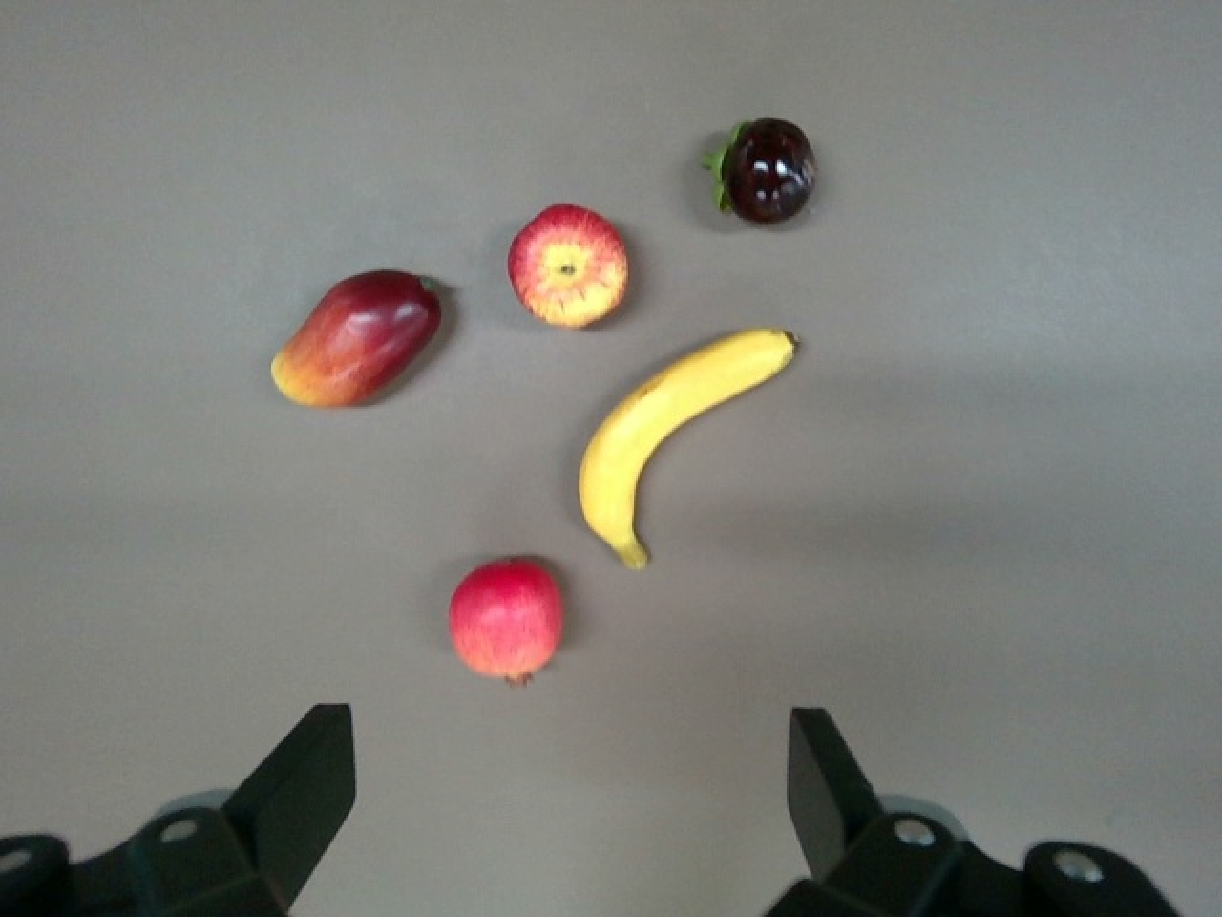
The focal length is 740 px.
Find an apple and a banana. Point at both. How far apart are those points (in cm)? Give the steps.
Apple: pixel (566, 256), depth: about 43.9 cm
Banana: pixel (728, 367), depth: about 47.3 cm
Difference across the image: about 11.8 cm
Depth difference = 47.3 - 43.9 = 3.4 cm
Distance = sqrt(difference across the image^2 + depth difference^2) = sqrt(11.8^2 + 3.4^2) = 12.3 cm
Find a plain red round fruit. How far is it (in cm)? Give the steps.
Pixel: (506, 612)
Edges: (489, 674), (523, 561)
Span in the image = sqrt((523 - 489)^2 + (674 - 561)^2) = 118 px
True span: about 7.8 cm
Depth = focal length * true span / span in the image = 740 * 7.8 / 118 = 48.9 cm
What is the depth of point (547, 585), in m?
0.504
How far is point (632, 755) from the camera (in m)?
0.566
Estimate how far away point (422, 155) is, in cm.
49.1
